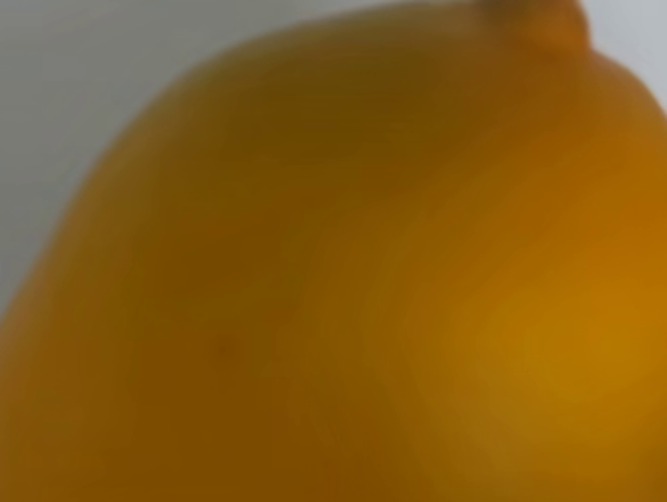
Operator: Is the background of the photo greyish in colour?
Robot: Yes, the background is greyish.
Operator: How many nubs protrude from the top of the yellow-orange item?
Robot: There is one nub protruding from the top.
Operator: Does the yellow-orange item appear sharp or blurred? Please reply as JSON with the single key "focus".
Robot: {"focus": "blurred"}
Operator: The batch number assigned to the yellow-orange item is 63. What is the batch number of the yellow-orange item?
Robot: Batch number 63.
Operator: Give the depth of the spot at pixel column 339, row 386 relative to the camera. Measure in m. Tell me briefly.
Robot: Around 0.077 m.
